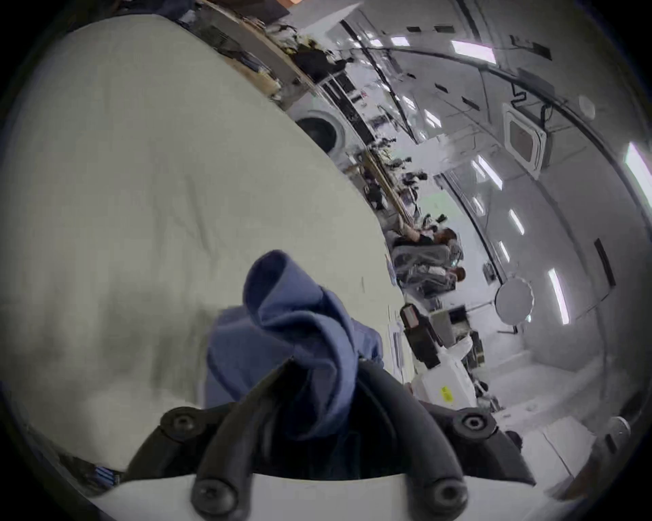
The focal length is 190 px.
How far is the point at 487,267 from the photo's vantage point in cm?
645.5

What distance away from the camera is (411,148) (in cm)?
569.0

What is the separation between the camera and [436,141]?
5225 mm

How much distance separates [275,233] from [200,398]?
12.33 inches

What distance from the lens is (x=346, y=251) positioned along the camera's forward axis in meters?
0.652

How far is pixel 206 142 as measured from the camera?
287mm

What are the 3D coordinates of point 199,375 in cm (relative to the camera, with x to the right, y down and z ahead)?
(-14.3, 13.0, 16.2)

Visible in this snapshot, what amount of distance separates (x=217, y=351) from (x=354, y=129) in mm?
1395

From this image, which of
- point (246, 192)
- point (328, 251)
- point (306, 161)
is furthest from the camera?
point (306, 161)

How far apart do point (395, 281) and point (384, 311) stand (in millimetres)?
380

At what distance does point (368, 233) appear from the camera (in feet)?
3.292

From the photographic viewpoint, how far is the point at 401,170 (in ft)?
16.123

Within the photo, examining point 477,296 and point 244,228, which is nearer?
point 244,228

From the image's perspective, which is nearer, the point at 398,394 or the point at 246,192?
the point at 398,394

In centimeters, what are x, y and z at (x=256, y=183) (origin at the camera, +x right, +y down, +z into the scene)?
(-15.1, -16.8, 38.1)

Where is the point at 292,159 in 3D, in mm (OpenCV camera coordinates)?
(-112, -342, 587)

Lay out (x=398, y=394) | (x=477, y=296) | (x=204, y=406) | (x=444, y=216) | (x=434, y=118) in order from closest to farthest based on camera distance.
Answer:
1. (x=398, y=394)
2. (x=204, y=406)
3. (x=444, y=216)
4. (x=434, y=118)
5. (x=477, y=296)

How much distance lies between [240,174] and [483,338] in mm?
9632

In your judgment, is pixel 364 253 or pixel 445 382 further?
pixel 364 253

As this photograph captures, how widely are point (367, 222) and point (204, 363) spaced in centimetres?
104.5

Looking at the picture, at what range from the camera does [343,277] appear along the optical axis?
0.558m

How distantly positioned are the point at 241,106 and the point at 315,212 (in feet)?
1.409

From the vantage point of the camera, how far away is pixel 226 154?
0.328 meters
